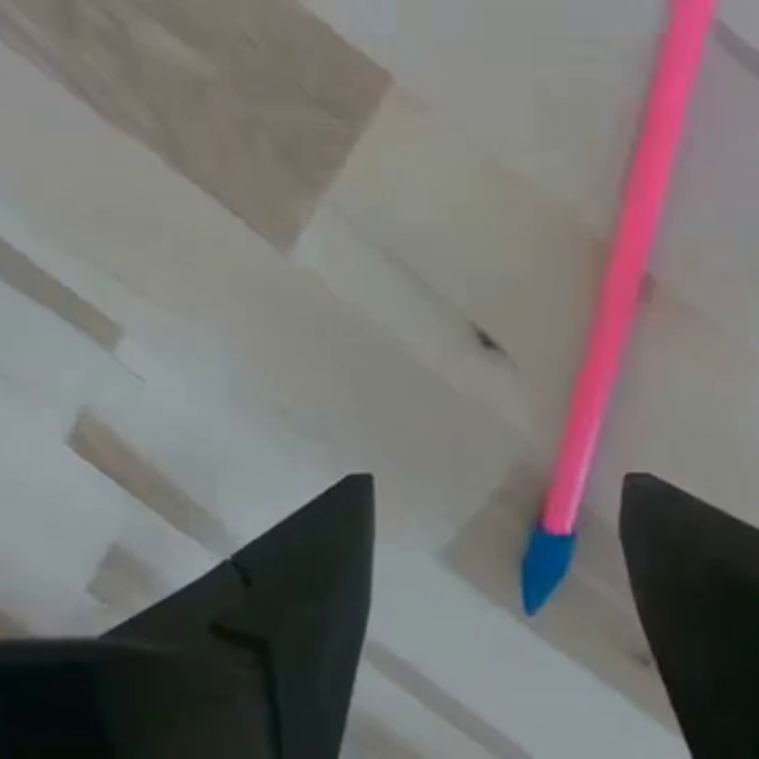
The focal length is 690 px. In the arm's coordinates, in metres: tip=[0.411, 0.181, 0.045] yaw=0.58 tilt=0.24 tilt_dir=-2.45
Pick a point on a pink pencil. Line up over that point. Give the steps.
Pink pencil: pixel (620, 296)
Where the gripper would land: (534, 379)
Error right in the image ≈ 0.016 m
Error up in the image ≈ 0.021 m
Image right, in the arm's axes = (cos(yaw), sin(yaw)) = (cos(0.58), sin(0.58)) = (0.836, 0.548)
Image up, in the arm's axes = (-sin(yaw), cos(yaw)) = (-0.548, 0.836)
Move = error right × image right + error up × image up = 0.016 × (0.836, 0.548) + 0.021 × (-0.548, 0.836) = (0.002, 0.026) m
Target = tip + move = (0.411, 0.181) + (0.002, 0.026) = (0.413, 0.207) m
Distance to move = √(0.002² + 0.026²) = 0.026 m
Already lined up (within 0.02 m)? 0.026 ≥ 0.02, so no
